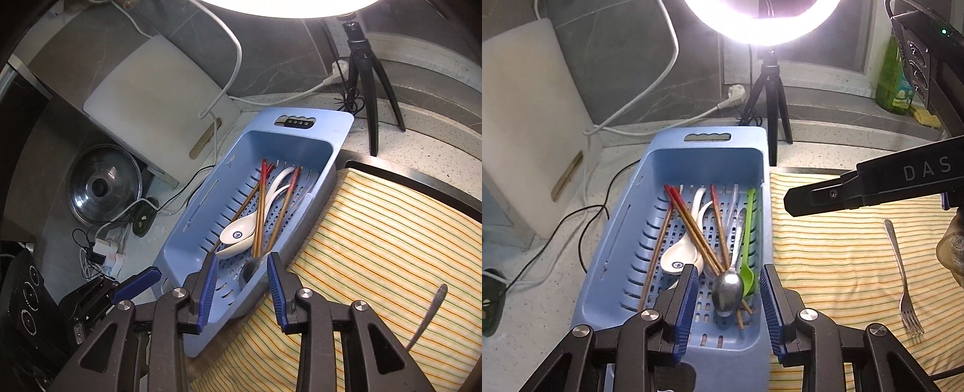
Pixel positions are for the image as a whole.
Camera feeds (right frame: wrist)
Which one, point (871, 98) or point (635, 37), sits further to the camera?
point (871, 98)

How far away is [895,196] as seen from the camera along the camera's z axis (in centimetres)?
7.3

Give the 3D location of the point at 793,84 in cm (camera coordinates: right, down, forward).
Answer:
(17.1, -27.8, 52.0)

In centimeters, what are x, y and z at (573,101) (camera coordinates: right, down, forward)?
(-31.3, -20.2, 39.5)

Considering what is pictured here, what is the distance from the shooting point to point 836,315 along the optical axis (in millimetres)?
201

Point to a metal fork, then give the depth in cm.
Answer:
(903, 281), 21.4 cm

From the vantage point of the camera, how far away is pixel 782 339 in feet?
0.228

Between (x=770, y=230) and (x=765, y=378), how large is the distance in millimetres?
136

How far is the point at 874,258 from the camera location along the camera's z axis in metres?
0.246

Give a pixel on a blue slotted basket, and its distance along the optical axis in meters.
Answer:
[627,247], 0.269 meters

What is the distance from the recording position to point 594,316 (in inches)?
7.07

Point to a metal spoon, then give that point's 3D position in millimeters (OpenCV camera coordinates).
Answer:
[730,294], at (7, 103, 230)

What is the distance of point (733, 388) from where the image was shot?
0.128m

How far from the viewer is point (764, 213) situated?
0.240 m

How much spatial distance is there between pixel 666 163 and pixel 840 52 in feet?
1.678

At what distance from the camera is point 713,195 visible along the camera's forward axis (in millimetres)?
350

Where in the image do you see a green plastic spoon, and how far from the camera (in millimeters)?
(747, 278), 260 millimeters

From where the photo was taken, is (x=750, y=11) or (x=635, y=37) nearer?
(x=750, y=11)

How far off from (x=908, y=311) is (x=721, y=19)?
1.444 feet

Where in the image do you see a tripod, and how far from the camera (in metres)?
(764, 82), 0.367 metres

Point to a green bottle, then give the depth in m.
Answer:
[893, 82], 0.403 m

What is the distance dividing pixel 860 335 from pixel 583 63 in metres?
0.564

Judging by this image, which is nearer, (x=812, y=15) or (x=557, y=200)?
(x=812, y=15)
